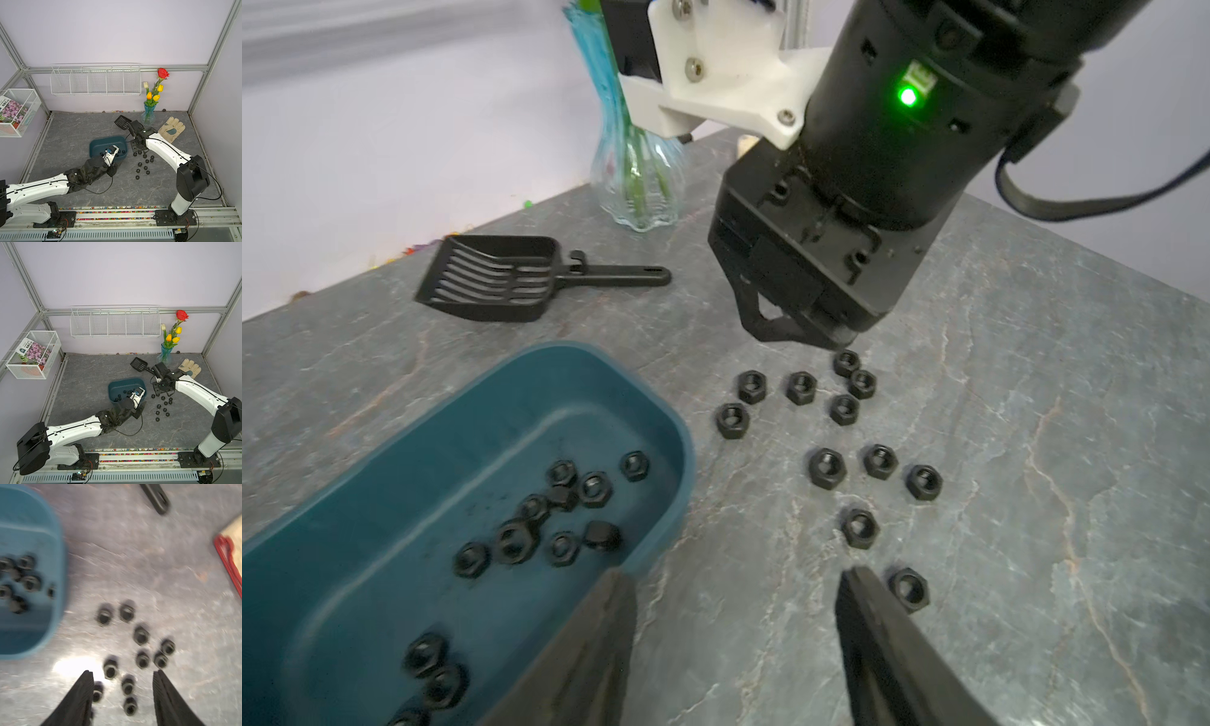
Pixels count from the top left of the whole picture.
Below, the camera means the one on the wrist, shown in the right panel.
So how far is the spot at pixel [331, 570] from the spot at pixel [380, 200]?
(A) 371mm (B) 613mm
A
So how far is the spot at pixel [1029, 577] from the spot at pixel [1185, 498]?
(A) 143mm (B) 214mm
A
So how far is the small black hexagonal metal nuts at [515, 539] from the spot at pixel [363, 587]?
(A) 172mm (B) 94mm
B
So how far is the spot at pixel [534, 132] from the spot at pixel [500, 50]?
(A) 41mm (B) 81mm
B
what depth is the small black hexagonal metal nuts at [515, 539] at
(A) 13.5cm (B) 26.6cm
B
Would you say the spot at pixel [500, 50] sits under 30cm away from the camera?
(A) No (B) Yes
A
